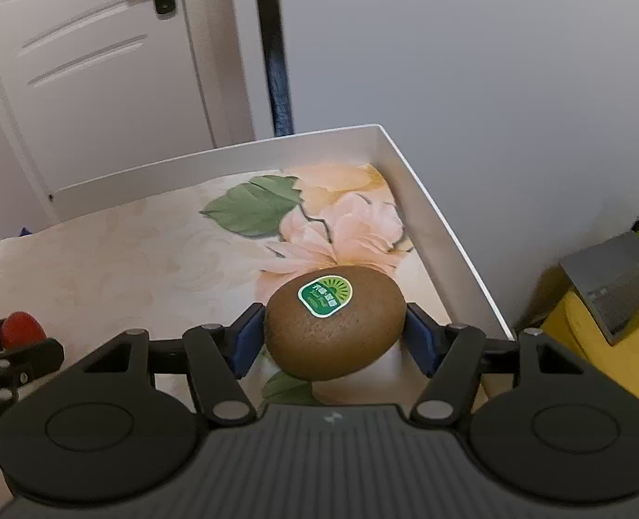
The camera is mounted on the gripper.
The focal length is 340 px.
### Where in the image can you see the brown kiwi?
(334,322)

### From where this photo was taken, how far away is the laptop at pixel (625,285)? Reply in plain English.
The depth is 491 millimeters.

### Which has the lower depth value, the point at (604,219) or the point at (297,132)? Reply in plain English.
It's the point at (297,132).

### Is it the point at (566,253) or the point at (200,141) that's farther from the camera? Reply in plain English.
The point at (200,141) is farther.

